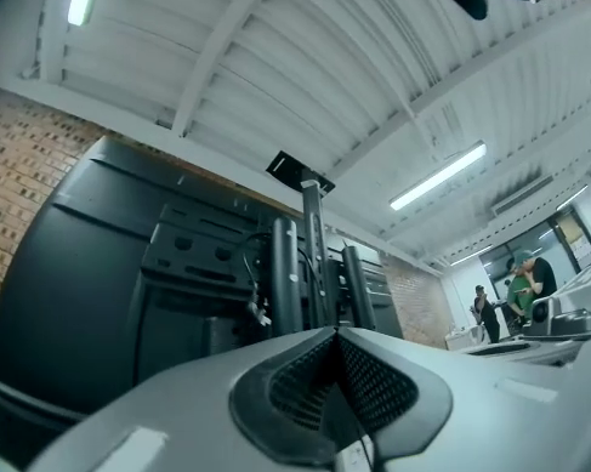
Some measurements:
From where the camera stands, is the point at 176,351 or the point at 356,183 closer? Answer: point at 176,351
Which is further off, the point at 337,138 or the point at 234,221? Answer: point at 337,138
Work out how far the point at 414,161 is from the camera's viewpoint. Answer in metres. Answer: 1.6
